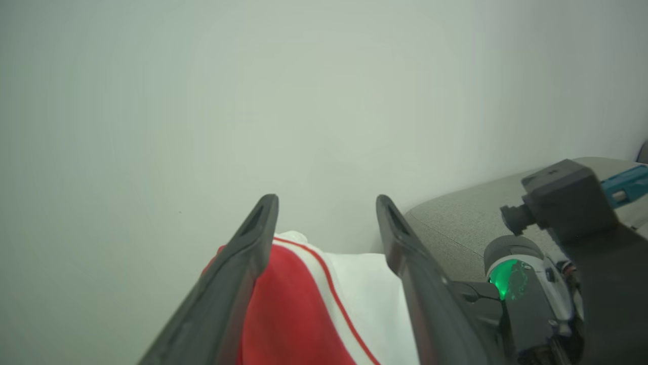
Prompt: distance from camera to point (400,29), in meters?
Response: 0.528 meters

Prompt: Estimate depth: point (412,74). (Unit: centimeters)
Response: 58.3 centimeters

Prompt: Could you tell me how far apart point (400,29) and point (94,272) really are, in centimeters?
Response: 81.1 centimeters

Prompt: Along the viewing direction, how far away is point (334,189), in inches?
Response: 24.2 inches

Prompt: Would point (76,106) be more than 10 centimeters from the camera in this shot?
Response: yes

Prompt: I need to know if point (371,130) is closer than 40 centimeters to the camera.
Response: no

